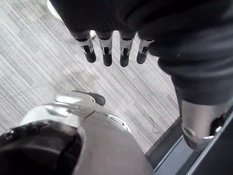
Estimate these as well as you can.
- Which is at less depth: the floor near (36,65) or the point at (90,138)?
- the point at (90,138)
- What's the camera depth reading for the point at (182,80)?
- 6.4 centimeters
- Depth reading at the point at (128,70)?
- 62.3 centimeters
